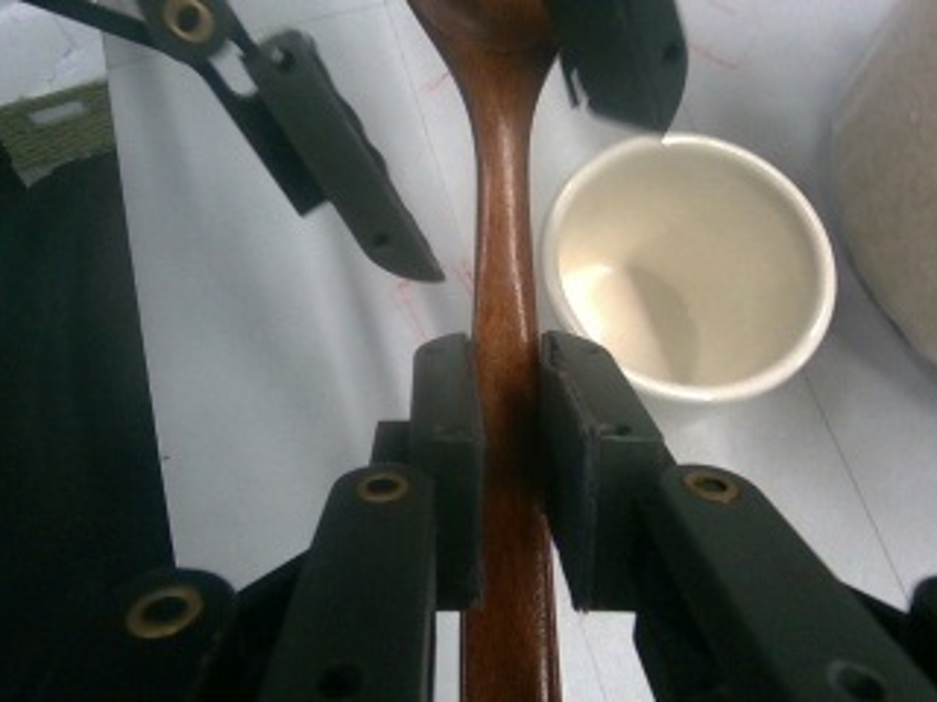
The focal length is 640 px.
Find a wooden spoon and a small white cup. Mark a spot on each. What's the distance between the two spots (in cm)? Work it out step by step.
Wooden spoon: pixel (490, 36), depth ≈ 9.1 cm
Small white cup: pixel (686, 247), depth ≈ 17.7 cm
Gap in the image plane ≈ 6.2 cm
Depth gap = 17.7 - 9.1 = 8.6 cm
Total distance = √(gap in the image plane² + depth gap²) = √(6.2² + 8.6²) = 10.6 cm
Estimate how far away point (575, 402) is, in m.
0.077
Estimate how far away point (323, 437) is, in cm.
19.4
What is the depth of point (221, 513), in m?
0.188
